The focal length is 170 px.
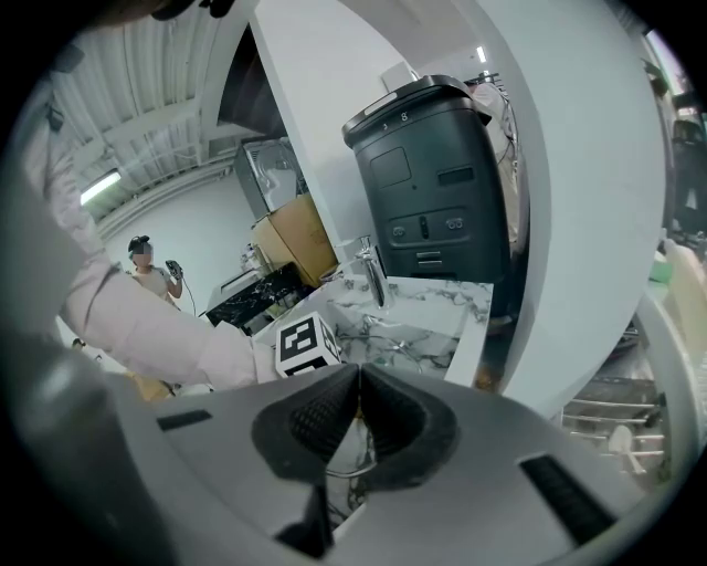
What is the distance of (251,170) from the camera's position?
1163 mm

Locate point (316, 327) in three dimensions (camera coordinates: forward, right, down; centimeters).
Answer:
(20.3, -5.4, 5.7)

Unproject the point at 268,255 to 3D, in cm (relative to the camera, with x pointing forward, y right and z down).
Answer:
(103.3, -60.5, -17.7)

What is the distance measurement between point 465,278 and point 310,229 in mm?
764

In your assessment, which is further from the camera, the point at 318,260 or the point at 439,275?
the point at 318,260

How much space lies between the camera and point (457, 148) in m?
0.388

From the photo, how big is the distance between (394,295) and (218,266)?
3329 mm

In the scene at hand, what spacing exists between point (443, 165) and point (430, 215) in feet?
0.584

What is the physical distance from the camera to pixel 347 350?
1.569 ft

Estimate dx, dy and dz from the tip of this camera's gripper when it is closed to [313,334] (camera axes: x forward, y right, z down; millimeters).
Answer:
(88, -49, 11)

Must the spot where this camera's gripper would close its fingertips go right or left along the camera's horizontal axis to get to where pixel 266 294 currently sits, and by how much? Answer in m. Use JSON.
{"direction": "left", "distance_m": 0.455}

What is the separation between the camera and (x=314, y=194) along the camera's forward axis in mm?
764

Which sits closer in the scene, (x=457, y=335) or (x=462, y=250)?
(x=457, y=335)

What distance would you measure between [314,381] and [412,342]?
0.305 m

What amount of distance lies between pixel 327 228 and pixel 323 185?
0.218 metres

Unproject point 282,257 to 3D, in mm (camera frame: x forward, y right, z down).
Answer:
(908, -445, -146)

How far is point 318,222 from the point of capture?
0.864 meters

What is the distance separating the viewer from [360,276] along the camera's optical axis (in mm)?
494

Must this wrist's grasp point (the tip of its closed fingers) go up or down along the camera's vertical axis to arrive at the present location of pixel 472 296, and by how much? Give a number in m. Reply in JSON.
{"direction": "up", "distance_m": 0.026}

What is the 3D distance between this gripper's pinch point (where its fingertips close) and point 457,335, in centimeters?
22.5

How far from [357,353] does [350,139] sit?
0.796m

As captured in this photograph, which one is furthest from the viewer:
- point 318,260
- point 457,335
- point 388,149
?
point 318,260

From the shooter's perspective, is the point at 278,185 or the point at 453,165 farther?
the point at 278,185

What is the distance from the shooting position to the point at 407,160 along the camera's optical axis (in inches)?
19.62

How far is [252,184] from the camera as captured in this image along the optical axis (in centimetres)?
126.2

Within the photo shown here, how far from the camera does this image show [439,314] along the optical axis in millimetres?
306

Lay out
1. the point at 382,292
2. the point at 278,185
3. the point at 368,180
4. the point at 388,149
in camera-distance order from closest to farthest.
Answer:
the point at 382,292 < the point at 388,149 < the point at 368,180 < the point at 278,185
